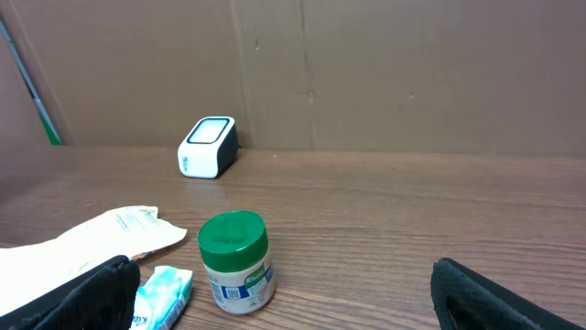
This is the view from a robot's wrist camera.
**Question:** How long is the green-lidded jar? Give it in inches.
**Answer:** 4.0

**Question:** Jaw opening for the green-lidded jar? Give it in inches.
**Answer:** 2.4

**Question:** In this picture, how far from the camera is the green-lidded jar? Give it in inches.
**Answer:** 11.0

